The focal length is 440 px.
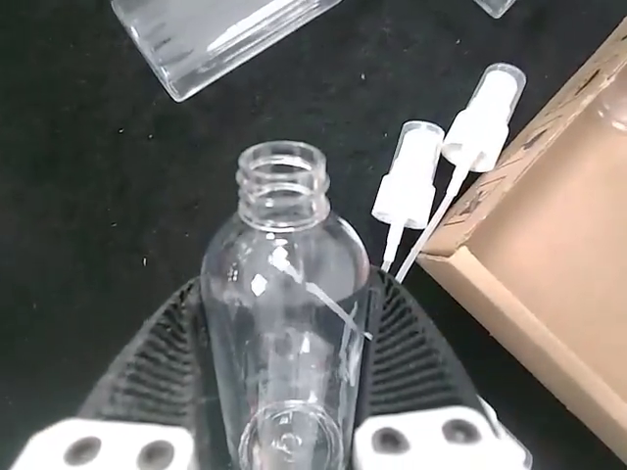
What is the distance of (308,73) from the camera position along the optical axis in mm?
191

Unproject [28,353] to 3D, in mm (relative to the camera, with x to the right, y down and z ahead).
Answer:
(-115, 52, 184)

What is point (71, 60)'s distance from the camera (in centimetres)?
18.9

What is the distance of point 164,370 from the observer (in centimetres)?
9.3

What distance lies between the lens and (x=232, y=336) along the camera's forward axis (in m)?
0.110

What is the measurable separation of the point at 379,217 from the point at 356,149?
3.2cm

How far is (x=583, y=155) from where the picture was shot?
0.192 m

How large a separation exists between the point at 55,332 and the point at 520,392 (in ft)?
0.639

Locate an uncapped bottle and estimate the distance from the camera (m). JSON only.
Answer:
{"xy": [284, 343], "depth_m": 0.109}

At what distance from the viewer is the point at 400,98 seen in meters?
0.192

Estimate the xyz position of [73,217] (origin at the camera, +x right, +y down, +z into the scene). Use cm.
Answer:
(-9.8, -0.5, 18.7)

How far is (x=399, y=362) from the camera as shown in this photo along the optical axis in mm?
94

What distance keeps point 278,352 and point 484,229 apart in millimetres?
119

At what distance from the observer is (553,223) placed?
7.51 inches

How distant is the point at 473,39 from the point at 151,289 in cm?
17.4
